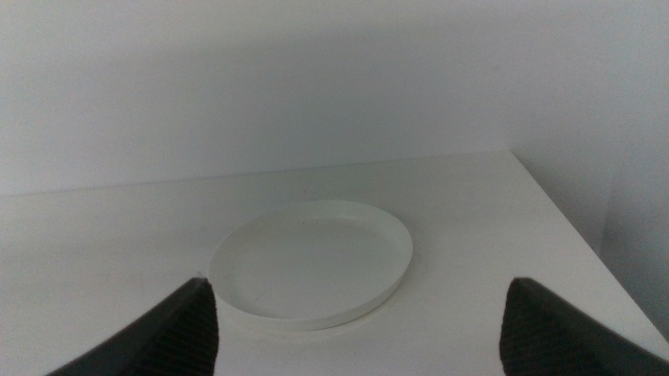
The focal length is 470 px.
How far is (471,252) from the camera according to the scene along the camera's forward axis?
442 mm

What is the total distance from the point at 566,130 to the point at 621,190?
114 millimetres

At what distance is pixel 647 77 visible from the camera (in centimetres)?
56.4

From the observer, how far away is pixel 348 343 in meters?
0.352

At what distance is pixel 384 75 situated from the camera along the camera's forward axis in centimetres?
59.4

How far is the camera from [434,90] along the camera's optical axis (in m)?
0.602

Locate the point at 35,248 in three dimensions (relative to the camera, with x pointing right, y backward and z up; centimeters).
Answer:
(-32.7, -53.1, -6.5)

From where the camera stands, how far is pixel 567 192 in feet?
2.186

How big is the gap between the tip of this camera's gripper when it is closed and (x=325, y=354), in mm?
242

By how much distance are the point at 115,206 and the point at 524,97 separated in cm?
54.1

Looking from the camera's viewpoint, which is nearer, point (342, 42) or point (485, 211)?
point (485, 211)

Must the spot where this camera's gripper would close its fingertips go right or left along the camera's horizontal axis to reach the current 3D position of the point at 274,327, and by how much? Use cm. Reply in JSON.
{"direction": "left", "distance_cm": 4.8}

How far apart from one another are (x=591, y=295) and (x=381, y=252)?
0.176 m

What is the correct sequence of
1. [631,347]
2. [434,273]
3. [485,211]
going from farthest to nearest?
1. [485,211]
2. [434,273]
3. [631,347]

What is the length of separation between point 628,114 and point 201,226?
55.3 centimetres

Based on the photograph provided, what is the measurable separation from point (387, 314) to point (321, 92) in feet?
1.069

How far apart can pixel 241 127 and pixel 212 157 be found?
61 mm

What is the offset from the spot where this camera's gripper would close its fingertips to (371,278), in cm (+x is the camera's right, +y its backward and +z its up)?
(3.2, -29.8, -4.6)

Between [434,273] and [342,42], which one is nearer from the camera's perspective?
[434,273]

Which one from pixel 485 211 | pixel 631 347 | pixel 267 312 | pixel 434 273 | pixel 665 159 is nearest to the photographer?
pixel 631 347

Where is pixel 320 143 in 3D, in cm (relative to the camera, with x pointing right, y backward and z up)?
(-1.0, -63.7, 6.3)

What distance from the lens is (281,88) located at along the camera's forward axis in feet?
1.979

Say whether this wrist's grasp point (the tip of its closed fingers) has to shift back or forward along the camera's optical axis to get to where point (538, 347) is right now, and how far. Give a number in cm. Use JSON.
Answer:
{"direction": "back", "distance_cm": 1.9}

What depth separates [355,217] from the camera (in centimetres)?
50.3

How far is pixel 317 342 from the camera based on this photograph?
1.170 feet

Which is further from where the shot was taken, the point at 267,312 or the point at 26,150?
the point at 26,150

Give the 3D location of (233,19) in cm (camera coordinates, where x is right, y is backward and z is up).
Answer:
(-11.2, -56.6, 20.4)
